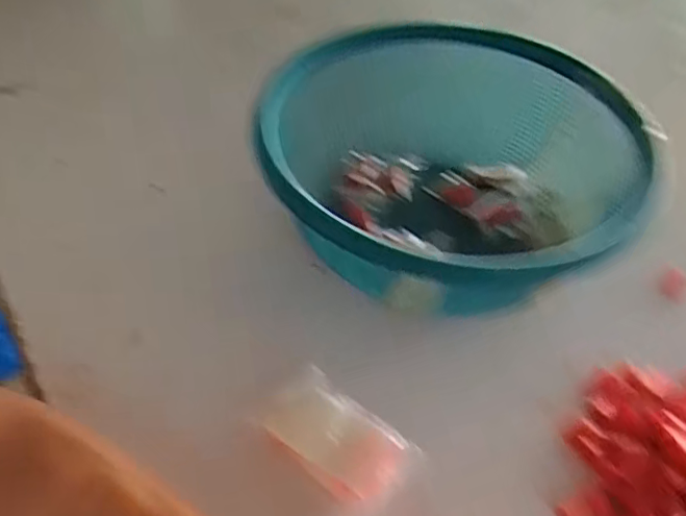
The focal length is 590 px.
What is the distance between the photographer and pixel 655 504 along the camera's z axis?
1.115 feet

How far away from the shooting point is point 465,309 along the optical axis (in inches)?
16.47

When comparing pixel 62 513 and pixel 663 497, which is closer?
pixel 62 513

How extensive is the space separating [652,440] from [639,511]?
4.4cm

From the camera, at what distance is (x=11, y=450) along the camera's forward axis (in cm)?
29.8

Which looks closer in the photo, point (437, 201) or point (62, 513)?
point (62, 513)

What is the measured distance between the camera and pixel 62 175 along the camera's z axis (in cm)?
111.7

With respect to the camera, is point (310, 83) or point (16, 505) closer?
point (16, 505)

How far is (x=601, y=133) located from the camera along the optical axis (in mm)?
479

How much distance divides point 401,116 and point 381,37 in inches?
3.05

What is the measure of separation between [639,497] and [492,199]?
0.261 meters

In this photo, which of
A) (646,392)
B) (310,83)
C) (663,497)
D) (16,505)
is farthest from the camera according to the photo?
(310,83)

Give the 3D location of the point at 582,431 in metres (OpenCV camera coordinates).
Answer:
(0.155, 0.112, 0.383)

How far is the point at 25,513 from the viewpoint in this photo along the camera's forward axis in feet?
0.939

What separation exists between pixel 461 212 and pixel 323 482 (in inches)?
10.52

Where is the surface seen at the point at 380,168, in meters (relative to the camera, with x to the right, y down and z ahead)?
(0.035, -0.083, 0.550)

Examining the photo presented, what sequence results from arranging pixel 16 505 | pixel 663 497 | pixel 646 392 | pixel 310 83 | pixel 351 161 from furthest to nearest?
pixel 351 161 → pixel 310 83 → pixel 646 392 → pixel 663 497 → pixel 16 505

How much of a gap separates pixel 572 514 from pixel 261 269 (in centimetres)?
42.4

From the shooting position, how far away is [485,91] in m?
0.577

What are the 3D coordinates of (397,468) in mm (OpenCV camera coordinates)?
(32, 125, 352)

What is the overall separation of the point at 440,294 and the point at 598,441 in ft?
0.445

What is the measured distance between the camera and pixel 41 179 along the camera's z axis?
1178mm

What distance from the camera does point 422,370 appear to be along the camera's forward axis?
0.538 m
